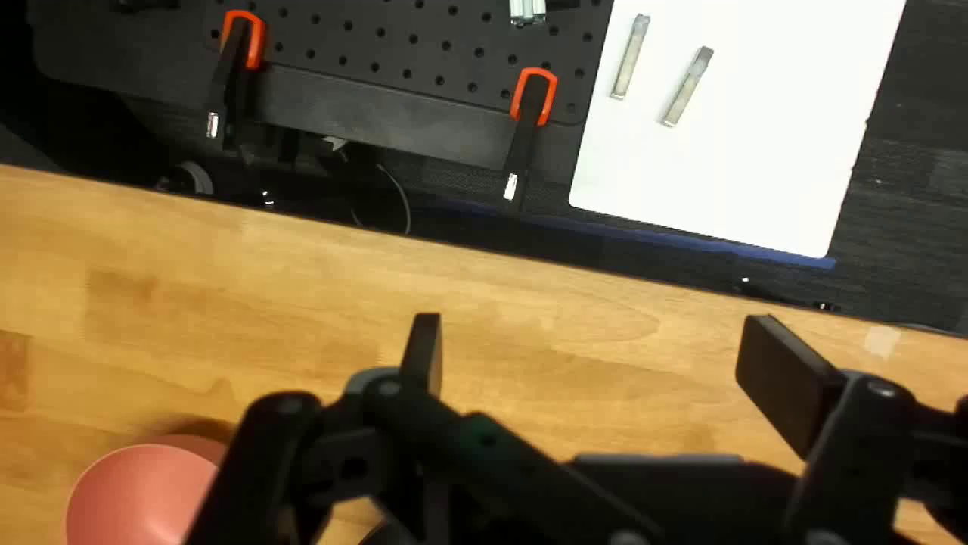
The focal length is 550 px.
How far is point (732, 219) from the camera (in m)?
0.440
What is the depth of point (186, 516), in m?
0.518
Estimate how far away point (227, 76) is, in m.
0.408
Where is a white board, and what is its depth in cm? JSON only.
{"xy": [725, 151], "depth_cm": 43.3}
